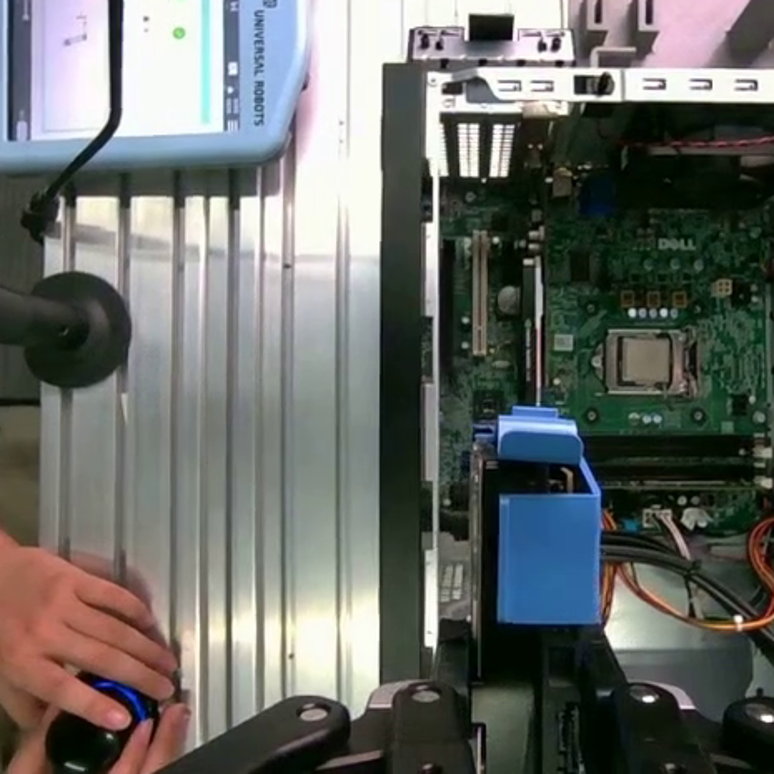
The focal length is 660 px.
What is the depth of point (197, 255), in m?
0.48
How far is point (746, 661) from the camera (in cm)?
46.9
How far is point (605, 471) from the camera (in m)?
0.45
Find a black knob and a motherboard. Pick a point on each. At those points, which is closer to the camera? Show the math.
Black knob: pixel (80, 748), depth: about 41.1 cm
Motherboard: pixel (625, 320), depth: about 46.1 cm
Comparison: 41.1 < 46.1
Answer: black knob
